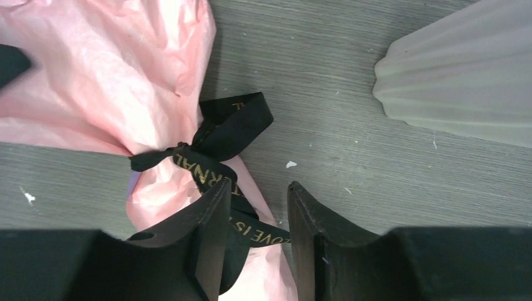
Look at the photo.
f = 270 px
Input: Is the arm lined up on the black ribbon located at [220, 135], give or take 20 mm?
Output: no
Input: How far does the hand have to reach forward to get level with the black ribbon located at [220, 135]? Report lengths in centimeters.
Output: 5.2
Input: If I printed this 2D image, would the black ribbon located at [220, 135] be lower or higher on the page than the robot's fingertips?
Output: higher
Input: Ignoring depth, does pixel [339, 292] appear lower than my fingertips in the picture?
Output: yes
